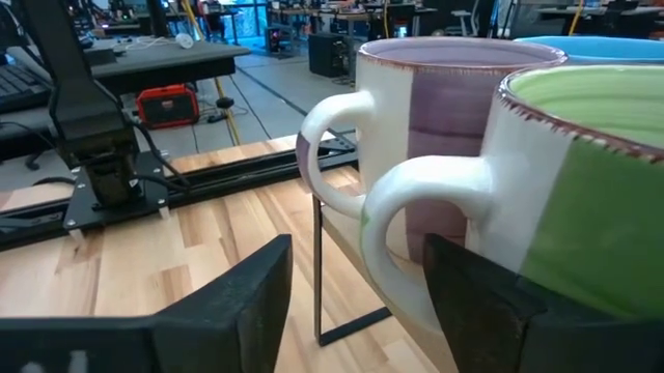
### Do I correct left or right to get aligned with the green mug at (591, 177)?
That's right.

